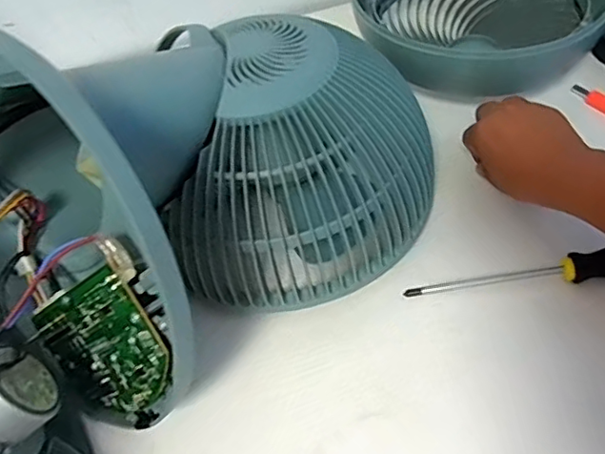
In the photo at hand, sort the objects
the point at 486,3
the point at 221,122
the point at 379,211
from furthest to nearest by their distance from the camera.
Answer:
the point at 486,3 → the point at 379,211 → the point at 221,122

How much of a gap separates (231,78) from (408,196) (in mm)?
183

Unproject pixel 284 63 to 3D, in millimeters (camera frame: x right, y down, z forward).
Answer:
(-9, -109, 372)

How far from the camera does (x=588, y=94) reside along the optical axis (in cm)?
52.6

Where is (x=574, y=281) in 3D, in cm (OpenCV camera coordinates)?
(20.5, 4.1, 39.6)

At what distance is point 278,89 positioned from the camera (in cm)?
36.4

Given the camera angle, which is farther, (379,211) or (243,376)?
(379,211)

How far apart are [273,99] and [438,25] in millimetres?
343

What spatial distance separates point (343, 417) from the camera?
1.231 ft

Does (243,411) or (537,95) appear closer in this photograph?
(243,411)

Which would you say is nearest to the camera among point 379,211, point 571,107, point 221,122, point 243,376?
point 221,122

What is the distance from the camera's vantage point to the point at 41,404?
317 mm

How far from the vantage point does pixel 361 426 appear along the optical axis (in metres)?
0.371

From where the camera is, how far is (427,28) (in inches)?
24.39

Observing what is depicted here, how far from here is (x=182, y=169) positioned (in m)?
0.365

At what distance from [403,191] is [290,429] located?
20.8 centimetres

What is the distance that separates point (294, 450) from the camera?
0.369m

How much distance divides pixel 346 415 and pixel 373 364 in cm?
3.8

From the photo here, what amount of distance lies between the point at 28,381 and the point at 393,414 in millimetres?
217

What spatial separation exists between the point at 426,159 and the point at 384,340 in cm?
16.2

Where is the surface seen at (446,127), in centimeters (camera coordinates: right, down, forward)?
(14.3, -9.8, 52.7)

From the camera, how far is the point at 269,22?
0.405 metres

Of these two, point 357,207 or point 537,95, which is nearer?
point 357,207
